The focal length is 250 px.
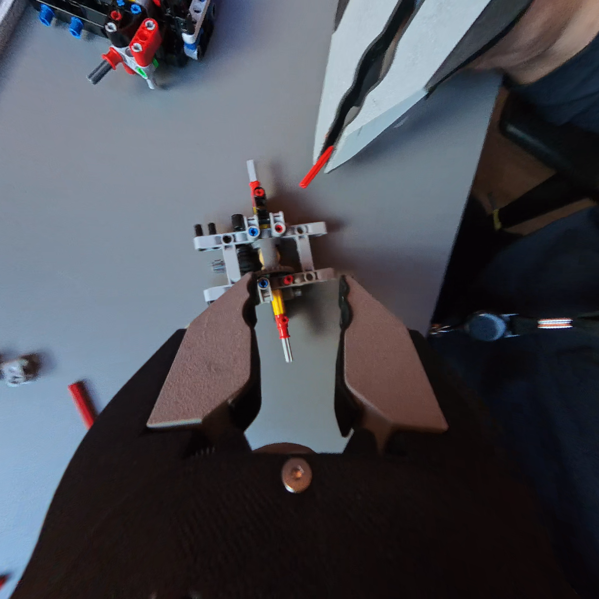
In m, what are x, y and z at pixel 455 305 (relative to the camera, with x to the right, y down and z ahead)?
(0.153, 0.006, 0.245)

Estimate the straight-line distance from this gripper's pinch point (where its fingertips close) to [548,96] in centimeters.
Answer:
28.1

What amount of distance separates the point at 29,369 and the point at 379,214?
0.251 m

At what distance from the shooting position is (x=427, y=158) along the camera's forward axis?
0.690 feet

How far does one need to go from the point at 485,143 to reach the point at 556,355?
1.310 metres

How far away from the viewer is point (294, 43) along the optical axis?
0.187 metres

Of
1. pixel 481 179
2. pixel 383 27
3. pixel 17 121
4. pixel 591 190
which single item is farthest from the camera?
pixel 481 179

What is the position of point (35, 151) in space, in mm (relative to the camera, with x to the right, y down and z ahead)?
(-158, -89, 150)

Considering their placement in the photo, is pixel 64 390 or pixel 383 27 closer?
pixel 383 27

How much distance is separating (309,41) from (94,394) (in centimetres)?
28.8

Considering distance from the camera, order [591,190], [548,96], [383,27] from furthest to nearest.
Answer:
[591,190] → [548,96] → [383,27]

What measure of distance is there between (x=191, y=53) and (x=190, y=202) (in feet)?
0.310

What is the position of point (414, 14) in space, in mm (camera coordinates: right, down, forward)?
(55, -137, 121)

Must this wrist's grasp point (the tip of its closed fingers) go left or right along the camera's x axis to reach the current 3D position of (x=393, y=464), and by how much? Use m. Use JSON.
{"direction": "right", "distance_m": 0.020}

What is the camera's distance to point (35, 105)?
0.151 metres

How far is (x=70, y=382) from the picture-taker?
0.494ft

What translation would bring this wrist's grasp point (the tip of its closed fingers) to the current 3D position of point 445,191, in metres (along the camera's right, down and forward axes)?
(0.124, -0.077, 0.061)

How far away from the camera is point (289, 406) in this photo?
18.0cm

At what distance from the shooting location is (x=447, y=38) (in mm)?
119

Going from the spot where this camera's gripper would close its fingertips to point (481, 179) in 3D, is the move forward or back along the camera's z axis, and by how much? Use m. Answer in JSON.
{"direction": "forward", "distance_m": 0.935}

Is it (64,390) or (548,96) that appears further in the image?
(548,96)

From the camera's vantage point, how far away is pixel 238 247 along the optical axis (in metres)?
0.157

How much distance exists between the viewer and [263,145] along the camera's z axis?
0.181 metres

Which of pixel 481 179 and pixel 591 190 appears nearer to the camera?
pixel 591 190

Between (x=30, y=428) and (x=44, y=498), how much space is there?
0.136 ft

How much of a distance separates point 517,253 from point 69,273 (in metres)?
0.351

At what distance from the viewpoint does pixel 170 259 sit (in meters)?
0.165
